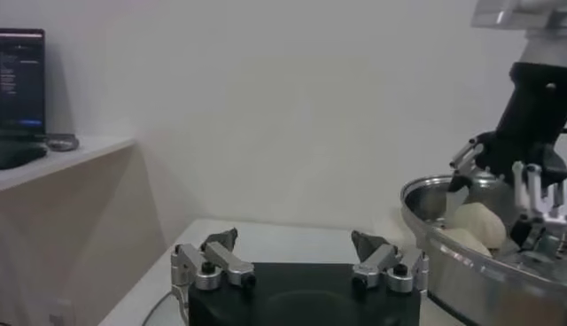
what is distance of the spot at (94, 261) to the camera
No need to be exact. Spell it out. Eight hundred eighty-seven millimetres.
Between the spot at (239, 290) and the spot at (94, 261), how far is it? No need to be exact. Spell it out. Nine hundred sixty-two millimetres.
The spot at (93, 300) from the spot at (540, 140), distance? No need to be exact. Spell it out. One thousand one hundred eighty-five millimetres.
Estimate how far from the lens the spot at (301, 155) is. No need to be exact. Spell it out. Seven hundred two millimetres.
